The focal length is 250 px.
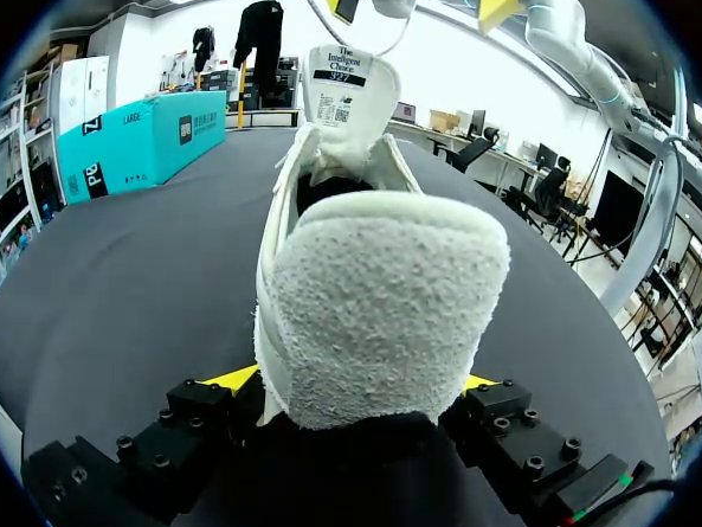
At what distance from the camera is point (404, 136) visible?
110.00 inches

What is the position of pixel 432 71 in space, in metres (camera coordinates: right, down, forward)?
(1.050, -2.503, 2.409)

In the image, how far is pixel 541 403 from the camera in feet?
0.39

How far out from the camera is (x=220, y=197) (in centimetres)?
28.8

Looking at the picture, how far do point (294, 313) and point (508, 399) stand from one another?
70 mm

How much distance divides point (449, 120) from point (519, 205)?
142.4 cm

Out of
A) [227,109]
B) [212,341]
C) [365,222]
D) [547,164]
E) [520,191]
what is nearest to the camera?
[365,222]

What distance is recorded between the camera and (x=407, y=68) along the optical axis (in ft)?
7.77

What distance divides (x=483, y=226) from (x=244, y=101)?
9.334 ft

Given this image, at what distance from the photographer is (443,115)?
2541 millimetres

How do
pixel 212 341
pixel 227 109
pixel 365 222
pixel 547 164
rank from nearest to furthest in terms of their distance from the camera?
pixel 365 222 → pixel 212 341 → pixel 227 109 → pixel 547 164

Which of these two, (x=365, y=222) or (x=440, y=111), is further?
(x=440, y=111)

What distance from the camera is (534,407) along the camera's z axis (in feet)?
0.38

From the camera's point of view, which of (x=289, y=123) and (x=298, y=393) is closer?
(x=298, y=393)

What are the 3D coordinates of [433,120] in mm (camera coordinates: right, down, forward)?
(1033, -1809, 2649)

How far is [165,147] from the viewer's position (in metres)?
0.30

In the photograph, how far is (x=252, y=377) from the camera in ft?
0.29

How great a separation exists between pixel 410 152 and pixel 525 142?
4.00 metres

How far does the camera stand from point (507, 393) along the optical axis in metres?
0.06

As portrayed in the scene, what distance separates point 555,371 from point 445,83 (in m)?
3.61

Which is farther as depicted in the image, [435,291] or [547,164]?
[547,164]

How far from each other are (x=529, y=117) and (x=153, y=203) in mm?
4700

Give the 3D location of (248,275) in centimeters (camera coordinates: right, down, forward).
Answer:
(-8.0, 0.9, 18.4)
